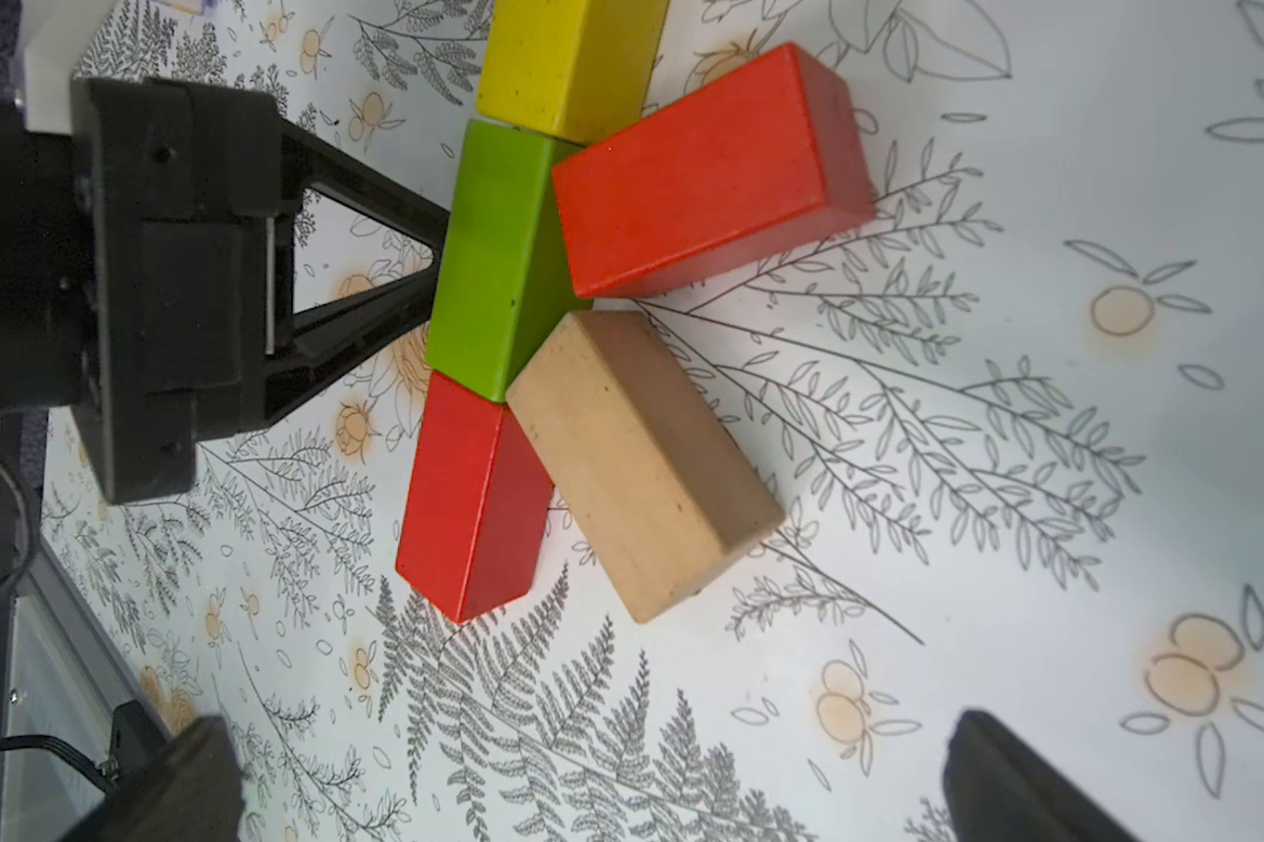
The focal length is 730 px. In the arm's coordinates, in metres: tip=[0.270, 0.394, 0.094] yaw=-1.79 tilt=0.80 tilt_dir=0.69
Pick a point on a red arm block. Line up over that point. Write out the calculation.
Red arm block: at (481, 484)
Going straight down, the gripper lands at: (824, 586)
Gap right in the picture ≈ -0.076 m
Gap up in the picture ≈ 0.016 m
Picture right, in the arm's axes = (cos(yaw), sin(yaw)) = (cos(-1.79), sin(-1.79)) = (-0.217, -0.976)
Picture up, in the arm's axes = (-sin(yaw), cos(yaw)) = (0.976, -0.217)
Move = gap right * picture right + gap up * picture up = -0.076 * (-0.217, -0.976) + 0.016 * (0.976, -0.217) = (0.032, 0.071) m
Goal = tip + move = (0.270, 0.394) + (0.032, 0.071) = (0.302, 0.465) m
Distance to move = sqrt(0.032^2 + 0.071^2) = 0.078 m
Lined up before moving (within 0.02 m)? 0.078 >= 0.02, so no
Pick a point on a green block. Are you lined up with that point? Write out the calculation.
Green block: at (503, 291)
Going straight down, the gripper lands at: (824, 586)
Gap right in the picture ≈ -0.067 m
Gap up in the picture ≈ 0.061 m
Picture right, in the arm's axes = (cos(yaw), sin(yaw)) = (cos(-1.79), sin(-1.79)) = (-0.217, -0.976)
Picture up, in the arm's axes = (-sin(yaw), cos(yaw)) = (0.976, -0.217)
Move = gap right * picture right + gap up * picture up = -0.067 * (-0.217, -0.976) + 0.061 * (0.976, -0.217) = (0.074, 0.052) m
Goal = tip + move = (0.270, 0.394) + (0.074, 0.052) = (0.344, 0.446) m
Distance to move = sqrt(0.074^2 + 0.052^2) = 0.090 m
Lined up (within 0.02 m)? 0.090 >= 0.02, so no
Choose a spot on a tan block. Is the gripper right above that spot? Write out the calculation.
Tan block: at (669, 503)
Going straight down, the gripper lands at: (824, 586)
Gap right in the picture ≈ -0.022 m
Gap up in the picture ≈ 0.019 m
Picture right, in the arm's axes = (cos(yaw), sin(yaw)) = (cos(-1.79), sin(-1.79)) = (-0.217, -0.976)
Picture up, in the arm's axes = (-sin(yaw), cos(yaw)) = (0.976, -0.217)
Move = gap right * picture right + gap up * picture up = -0.022 * (-0.217, -0.976) + 0.019 * (0.976, -0.217) = (0.023, 0.017) m
Goal = tip + move = (0.270, 0.394) + (0.023, 0.017) = (0.293, 0.411) m
Distance to move = sqrt(0.023^2 + 0.017^2) = 0.029 m
Lined up (within 0.02 m)? 0.029 >= 0.02, so no
